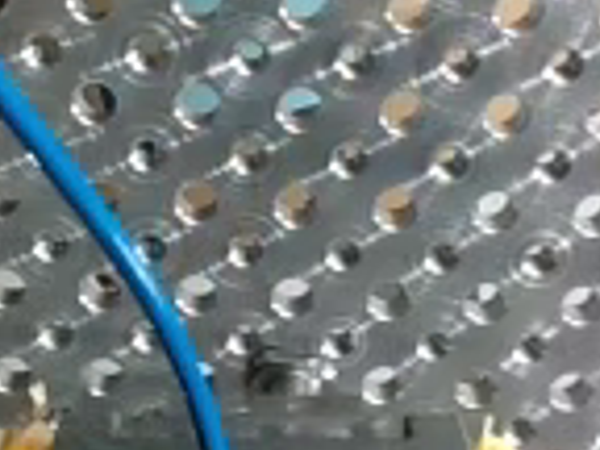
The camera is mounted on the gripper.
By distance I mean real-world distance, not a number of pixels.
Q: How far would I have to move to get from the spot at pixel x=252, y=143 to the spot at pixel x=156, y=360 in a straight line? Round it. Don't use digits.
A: five centimetres
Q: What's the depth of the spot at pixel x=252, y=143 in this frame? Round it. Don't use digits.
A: twenty-five centimetres
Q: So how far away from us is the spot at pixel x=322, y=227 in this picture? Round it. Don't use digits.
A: twenty-six centimetres
